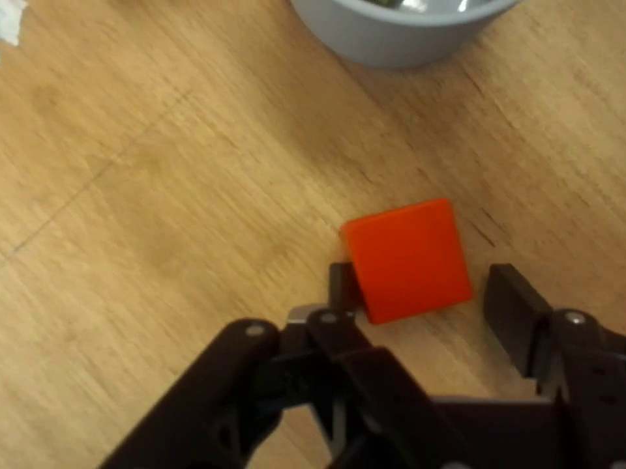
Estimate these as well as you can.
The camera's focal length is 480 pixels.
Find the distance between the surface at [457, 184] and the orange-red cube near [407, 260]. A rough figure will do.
Approx. 4 cm

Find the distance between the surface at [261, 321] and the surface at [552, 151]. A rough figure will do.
Approx. 12 cm

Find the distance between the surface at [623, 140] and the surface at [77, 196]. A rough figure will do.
Approx. 19 cm

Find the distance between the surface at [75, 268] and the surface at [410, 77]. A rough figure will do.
Approx. 13 cm

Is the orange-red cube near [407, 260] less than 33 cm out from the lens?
Yes

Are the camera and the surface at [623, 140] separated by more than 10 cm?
Yes

